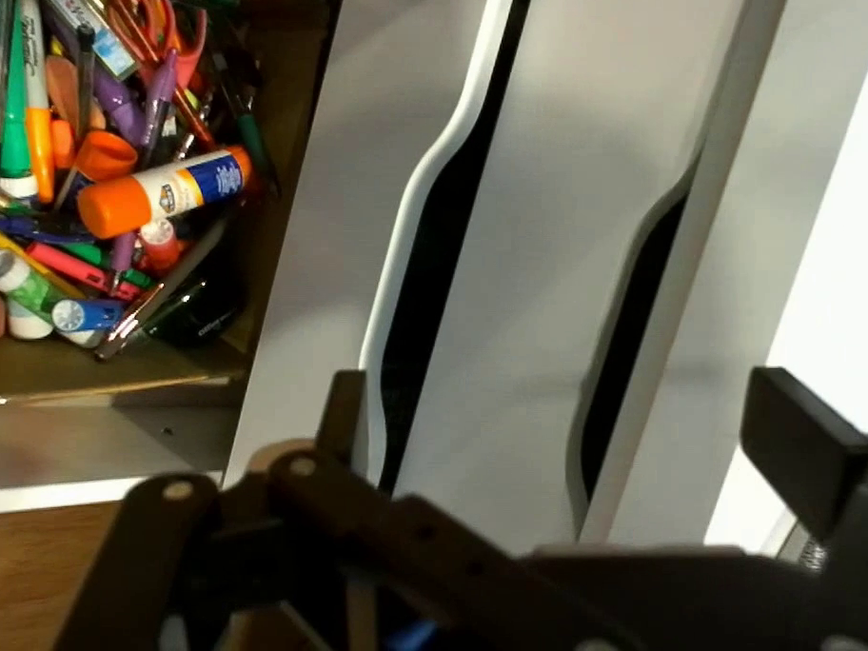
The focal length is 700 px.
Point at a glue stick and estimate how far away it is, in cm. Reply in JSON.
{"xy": [126, 202], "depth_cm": 35.7}
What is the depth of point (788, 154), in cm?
23.6
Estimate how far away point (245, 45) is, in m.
0.431
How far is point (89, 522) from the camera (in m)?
0.879
